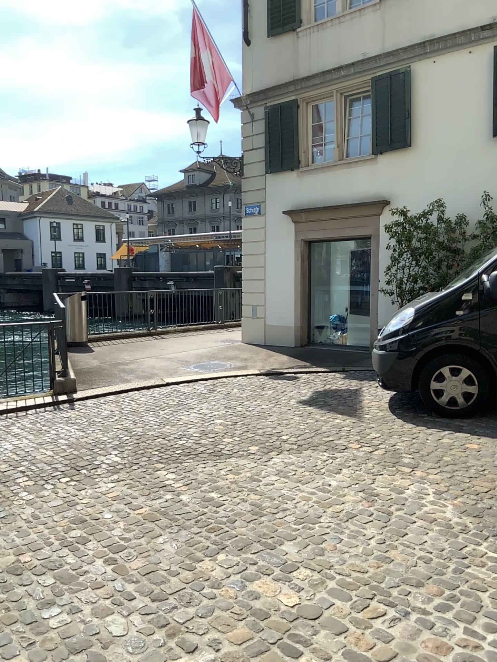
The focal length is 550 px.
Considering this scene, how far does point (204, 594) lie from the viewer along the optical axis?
252 centimetres

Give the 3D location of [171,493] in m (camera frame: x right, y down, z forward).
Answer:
(-0.53, 1.12, 3.73)

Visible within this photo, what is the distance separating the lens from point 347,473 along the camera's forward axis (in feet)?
13.1

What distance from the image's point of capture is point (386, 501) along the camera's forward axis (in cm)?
349

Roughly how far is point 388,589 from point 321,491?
1.18m

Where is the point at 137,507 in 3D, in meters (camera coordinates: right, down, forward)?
(-0.72, 1.14, 3.54)

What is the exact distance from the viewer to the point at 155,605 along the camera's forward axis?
8.07ft

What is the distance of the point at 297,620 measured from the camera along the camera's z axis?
231 cm

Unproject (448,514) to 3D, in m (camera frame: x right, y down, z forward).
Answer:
(1.18, 1.11, 3.29)

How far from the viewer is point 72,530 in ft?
10.6

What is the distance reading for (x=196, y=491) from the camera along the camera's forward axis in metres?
3.76

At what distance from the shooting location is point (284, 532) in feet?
10.2

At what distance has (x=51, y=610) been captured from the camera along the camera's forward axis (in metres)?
2.46

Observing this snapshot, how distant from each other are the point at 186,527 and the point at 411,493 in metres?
1.48
